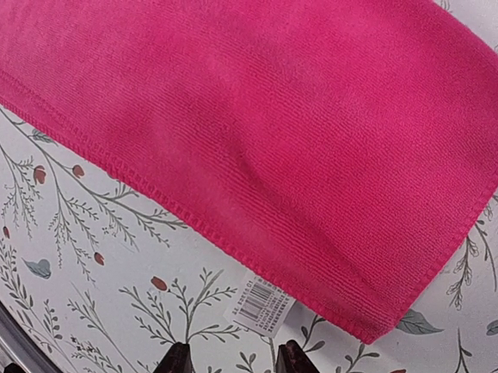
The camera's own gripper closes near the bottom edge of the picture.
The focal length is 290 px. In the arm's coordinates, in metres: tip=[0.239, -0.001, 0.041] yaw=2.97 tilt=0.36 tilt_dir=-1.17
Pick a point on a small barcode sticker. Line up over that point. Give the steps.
Small barcode sticker: pixel (260, 307)
Where the gripper would land: (245, 320)
Offset right in the image ≈ 0.005 m
Offset up in the image ≈ 0.005 m
Image right, in the arm's axes = (cos(yaw), sin(yaw)) = (cos(2.97), sin(2.97)) = (-0.985, 0.171)
Image up, in the arm's axes = (-sin(yaw), cos(yaw)) = (-0.171, -0.985)
Move = offset right × image right + offset up × image up = 0.005 × (-0.985, 0.171) + 0.005 × (-0.171, -0.985) = (-0.006, -0.004) m
Goal = tip + move = (0.239, -0.001) + (-0.006, -0.004) = (0.233, -0.005) m
Length of the move = √((-0.006)² + (-0.004)²) = 0.007 m
Lined up to begin with (within 0.02 m)? 0.007 < 0.02, so yes
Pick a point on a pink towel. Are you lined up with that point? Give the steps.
Pink towel: pixel (323, 135)
Where the gripper would land: (245, 320)
Offset right in the image ≈ 0.031 m
Offset up in the image ≈ 0.075 m
Image right, in the arm's axes = (cos(yaw), sin(yaw)) = (cos(2.97), sin(2.97)) = (-0.985, 0.171)
Image up, in the arm's axes = (-sin(yaw), cos(yaw)) = (-0.171, -0.985)
Move = offset right × image right + offset up × image up = 0.031 × (-0.985, 0.171) + 0.075 × (-0.171, -0.985) = (-0.043, -0.069) m
Goal = tip + move = (0.239, -0.001) + (-0.043, -0.069) = (0.196, -0.070) m
Length of the move = √((-0.043)² + (-0.069)²) = 0.081 m
Lined up (within 0.02 m)? 0.081 ≥ 0.02, so no
